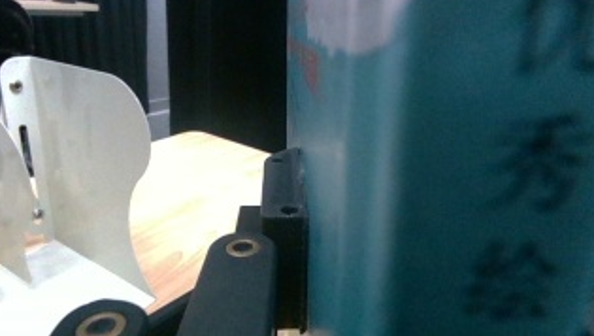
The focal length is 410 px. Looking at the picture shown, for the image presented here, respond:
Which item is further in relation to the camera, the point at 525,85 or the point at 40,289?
the point at 40,289

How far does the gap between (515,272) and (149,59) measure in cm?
253.6

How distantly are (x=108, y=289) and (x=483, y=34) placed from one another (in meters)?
0.353

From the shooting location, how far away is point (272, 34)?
1351 mm

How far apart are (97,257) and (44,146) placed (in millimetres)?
105

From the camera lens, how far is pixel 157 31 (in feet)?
7.581

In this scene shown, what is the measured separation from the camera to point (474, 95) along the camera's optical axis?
39 mm

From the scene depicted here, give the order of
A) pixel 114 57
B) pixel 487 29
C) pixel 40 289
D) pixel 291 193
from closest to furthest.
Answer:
pixel 487 29, pixel 291 193, pixel 40 289, pixel 114 57

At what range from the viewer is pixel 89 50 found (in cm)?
199.7

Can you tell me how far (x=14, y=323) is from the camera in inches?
11.16

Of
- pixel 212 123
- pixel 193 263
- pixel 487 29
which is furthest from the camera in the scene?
pixel 212 123

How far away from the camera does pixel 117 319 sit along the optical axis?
64 mm

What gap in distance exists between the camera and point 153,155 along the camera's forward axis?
59.5 centimetres

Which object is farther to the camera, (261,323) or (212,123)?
(212,123)

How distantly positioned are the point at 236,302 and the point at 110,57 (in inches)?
92.15

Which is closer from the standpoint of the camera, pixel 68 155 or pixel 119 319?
pixel 119 319

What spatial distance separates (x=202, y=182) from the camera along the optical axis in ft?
1.729

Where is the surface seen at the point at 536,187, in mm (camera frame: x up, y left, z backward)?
(-2, -24, -41)

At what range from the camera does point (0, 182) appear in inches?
10.50

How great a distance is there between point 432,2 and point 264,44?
1.398 metres

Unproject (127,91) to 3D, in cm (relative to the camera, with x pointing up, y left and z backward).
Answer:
(5.1, 11.4, -26.9)

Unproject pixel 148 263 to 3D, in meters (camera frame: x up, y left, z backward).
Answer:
(-0.086, 0.135, -0.365)

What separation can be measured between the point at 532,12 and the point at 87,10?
1684mm
